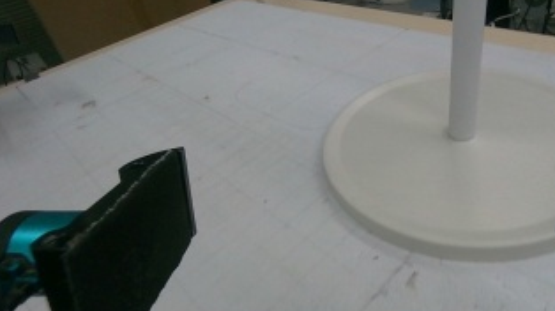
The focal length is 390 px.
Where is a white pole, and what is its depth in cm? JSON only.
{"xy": [465, 113], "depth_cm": 26.3}
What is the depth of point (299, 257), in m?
0.229
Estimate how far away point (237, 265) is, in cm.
23.1
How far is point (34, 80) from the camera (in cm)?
55.4
